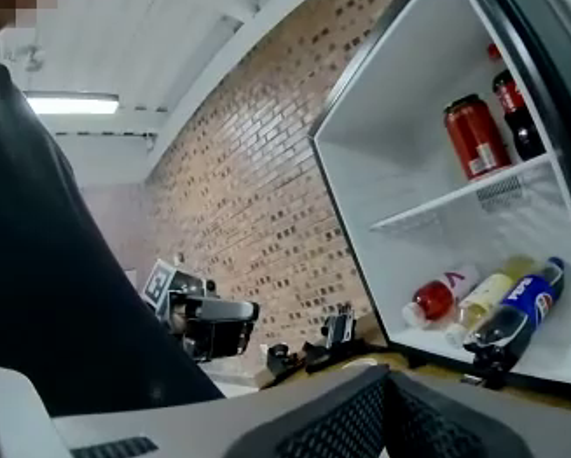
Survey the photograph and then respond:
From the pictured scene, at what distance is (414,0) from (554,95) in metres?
0.197

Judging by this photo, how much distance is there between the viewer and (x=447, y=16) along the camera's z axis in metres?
0.215

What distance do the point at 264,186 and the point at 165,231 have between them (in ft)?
6.386

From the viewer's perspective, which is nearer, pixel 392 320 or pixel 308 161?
pixel 392 320

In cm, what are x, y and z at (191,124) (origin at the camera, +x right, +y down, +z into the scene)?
(-98.4, -101.4, 270.3)

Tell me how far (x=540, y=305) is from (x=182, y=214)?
314.0 centimetres

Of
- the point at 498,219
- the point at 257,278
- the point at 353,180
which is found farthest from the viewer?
the point at 257,278

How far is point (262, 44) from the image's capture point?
191.5cm

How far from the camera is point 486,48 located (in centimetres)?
25.1

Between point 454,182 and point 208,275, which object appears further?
point 208,275

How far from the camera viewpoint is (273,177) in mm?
1943

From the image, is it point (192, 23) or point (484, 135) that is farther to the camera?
point (192, 23)

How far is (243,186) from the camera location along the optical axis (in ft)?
7.198

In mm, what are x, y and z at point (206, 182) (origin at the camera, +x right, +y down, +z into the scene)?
(-735, -420, 2572)

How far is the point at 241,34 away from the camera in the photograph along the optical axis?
2.075 m

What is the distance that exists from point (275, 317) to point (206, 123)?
181.9 centimetres

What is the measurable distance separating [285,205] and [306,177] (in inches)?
10.58

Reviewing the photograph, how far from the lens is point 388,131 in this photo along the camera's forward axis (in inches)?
18.99

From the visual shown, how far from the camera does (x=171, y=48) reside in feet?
7.315

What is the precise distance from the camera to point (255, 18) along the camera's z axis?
1.952 metres

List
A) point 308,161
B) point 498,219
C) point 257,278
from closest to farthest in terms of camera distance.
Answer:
1. point 498,219
2. point 308,161
3. point 257,278

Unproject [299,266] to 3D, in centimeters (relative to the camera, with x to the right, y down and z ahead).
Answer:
(9.1, 26.2, 187.9)

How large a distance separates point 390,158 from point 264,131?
5.256 feet
